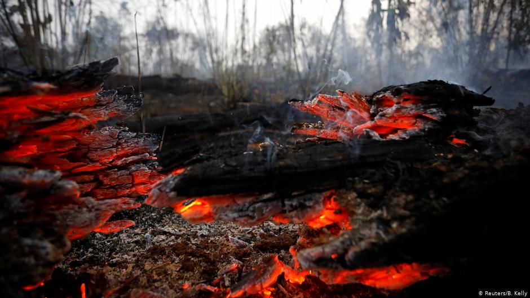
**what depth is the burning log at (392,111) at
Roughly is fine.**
That's 61 centimetres.

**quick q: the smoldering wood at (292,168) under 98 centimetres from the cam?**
Yes.

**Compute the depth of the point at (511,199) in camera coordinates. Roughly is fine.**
Around 42 centimetres.

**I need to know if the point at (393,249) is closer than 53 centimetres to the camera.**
Yes.

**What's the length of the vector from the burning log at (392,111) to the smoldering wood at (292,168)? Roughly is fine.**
I'd say 28 centimetres.

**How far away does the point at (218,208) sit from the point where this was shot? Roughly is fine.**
51 centimetres or so.

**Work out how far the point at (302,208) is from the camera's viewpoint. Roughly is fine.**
Depth: 50 centimetres.

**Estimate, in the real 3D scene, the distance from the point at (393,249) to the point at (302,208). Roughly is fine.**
My estimate is 16 centimetres.

